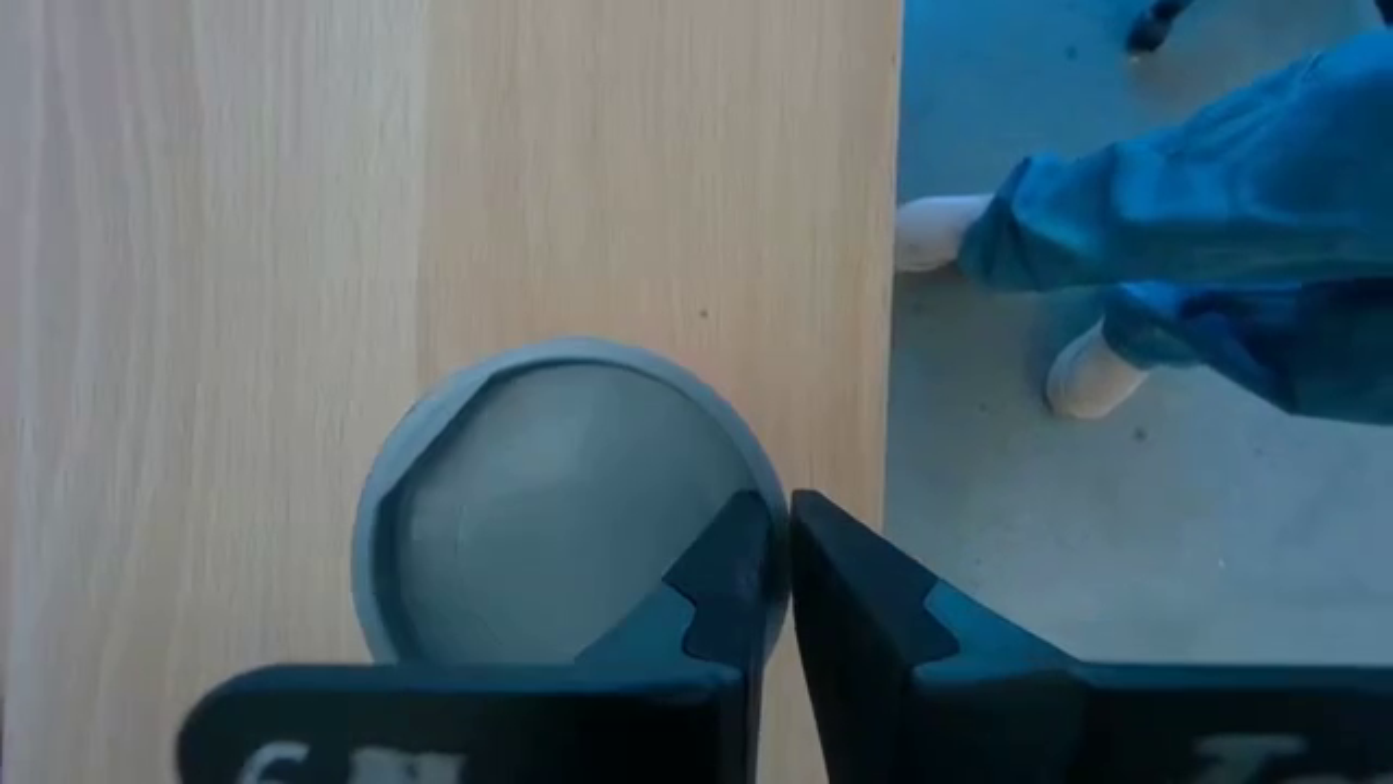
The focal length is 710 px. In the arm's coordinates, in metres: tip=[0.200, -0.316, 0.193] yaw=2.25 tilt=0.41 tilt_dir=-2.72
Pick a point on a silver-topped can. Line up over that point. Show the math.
Silver-topped can: pixel (708, 471)
Where the gripper would land: (721, 491)
Offset right in the image ≈ -0.008 m
Offset up in the image ≈ 0.008 m
Image right, in the arm's axes = (cos(yaw), sin(yaw)) = (cos(2.25), sin(2.25)) = (-0.628, 0.778)
Image up, in the arm's axes = (-sin(yaw), cos(yaw)) = (-0.778, -0.628)
Move = offset right × image right + offset up × image up = -0.008 × (-0.628, 0.778) + 0.008 × (-0.778, -0.628) = (-0.001, -0.011) m
Target = tip + move = (0.200, -0.316) + (-0.001, -0.011) = (0.199, -0.327) m
Length of the move = √((-0.001)² + (-0.011)²) = 0.011 m
Lined up already (within 0.02 m)? 0.011 < 0.02, so yes
